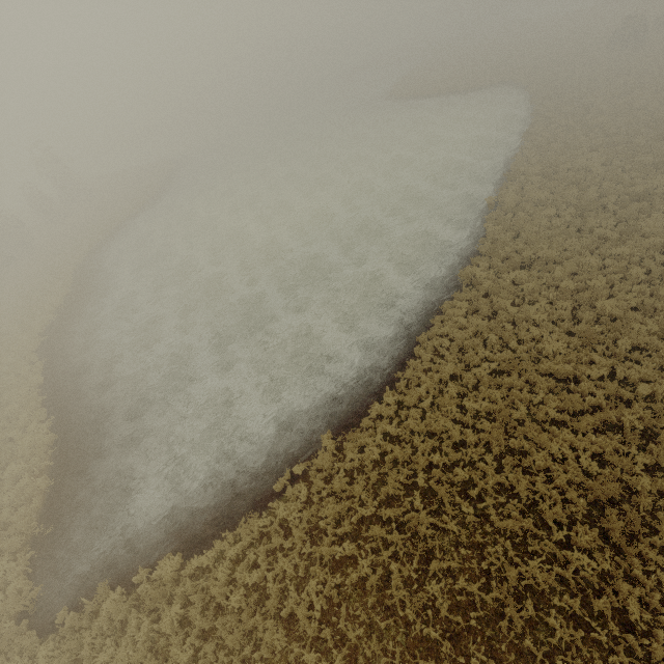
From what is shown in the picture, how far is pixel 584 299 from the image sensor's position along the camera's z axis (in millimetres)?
13617

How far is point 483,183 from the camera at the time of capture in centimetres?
2348

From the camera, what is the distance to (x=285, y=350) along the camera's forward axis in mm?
16797

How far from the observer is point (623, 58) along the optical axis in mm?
32656

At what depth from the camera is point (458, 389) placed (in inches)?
487

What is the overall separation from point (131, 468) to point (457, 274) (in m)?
17.6

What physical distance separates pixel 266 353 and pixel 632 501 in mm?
14428

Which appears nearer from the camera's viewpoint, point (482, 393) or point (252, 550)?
point (252, 550)

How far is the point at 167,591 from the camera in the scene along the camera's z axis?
10039mm

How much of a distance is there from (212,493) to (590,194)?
23.7 m

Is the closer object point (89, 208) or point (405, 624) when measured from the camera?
point (405, 624)

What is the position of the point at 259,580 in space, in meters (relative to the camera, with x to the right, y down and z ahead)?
(-2.11, 7.27, 9.72)

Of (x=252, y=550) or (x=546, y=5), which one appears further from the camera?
(x=546, y=5)

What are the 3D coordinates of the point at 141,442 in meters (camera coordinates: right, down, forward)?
(-8.46, 4.91, 14.76)

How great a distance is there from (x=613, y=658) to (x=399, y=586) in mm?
4564

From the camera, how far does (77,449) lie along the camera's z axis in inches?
602

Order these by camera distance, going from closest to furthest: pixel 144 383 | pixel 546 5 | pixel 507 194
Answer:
pixel 144 383, pixel 507 194, pixel 546 5

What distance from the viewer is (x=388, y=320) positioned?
1634 cm

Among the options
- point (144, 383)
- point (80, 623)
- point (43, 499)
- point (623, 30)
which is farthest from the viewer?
point (623, 30)

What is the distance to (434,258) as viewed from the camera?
1892 centimetres
